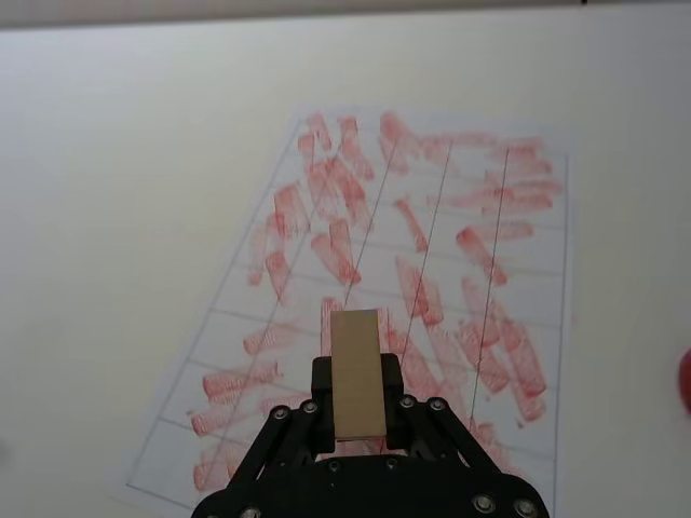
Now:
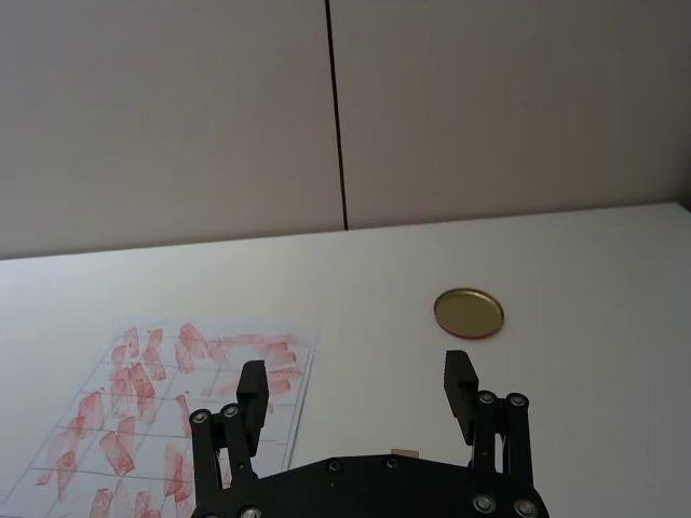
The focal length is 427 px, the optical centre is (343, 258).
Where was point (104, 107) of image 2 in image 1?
out of view
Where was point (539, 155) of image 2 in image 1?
out of view
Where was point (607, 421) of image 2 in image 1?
out of view
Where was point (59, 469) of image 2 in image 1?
[270, 270]
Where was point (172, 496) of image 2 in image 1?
[419, 319]
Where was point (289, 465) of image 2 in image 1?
[567, 301]
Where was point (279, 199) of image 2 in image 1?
out of view
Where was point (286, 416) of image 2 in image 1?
[551, 240]
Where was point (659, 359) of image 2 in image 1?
out of view
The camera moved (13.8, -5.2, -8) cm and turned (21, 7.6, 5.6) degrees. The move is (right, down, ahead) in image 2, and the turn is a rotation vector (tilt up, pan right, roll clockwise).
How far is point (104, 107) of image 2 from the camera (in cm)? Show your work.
Match in image 1: out of view, so can't triangulate
Estimated depth ≈ 44.1 cm
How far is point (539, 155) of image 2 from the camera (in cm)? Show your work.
Match in image 1: out of view, so can't triangulate
Estimated depth ≈ 48.6 cm
